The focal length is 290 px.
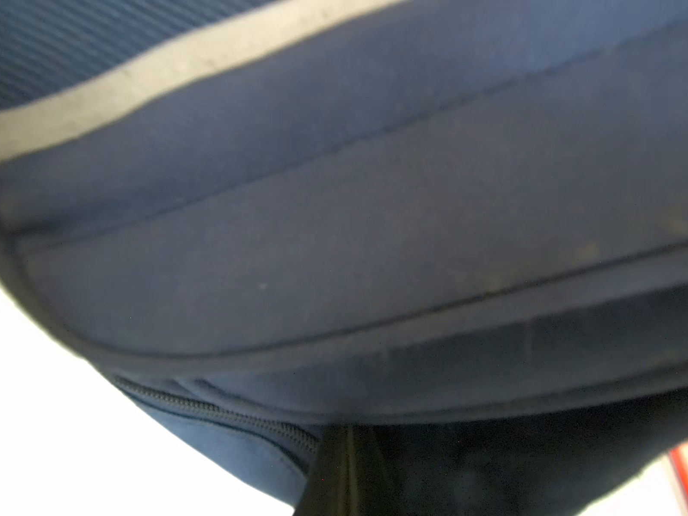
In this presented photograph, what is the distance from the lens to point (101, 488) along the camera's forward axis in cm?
14.9

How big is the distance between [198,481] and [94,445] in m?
0.055

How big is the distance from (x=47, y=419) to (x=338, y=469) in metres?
0.170

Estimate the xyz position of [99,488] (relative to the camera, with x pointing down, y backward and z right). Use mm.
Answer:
(109, -149, -123)

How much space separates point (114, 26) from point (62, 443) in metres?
0.186

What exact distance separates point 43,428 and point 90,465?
0.095 ft

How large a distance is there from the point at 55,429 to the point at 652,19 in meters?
0.252

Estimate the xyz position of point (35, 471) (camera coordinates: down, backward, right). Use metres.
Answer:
(0.099, -0.147, -0.153)

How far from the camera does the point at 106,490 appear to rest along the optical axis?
0.149 m

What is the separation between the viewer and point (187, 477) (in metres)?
0.151

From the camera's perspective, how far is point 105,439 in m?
0.148

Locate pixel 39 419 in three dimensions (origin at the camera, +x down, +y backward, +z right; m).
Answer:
(0.075, -0.146, -0.151)

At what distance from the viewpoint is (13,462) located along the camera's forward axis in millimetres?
146

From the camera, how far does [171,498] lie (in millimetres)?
151

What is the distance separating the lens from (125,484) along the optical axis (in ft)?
0.490

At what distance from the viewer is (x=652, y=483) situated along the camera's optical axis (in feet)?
0.547

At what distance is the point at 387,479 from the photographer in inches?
2.55
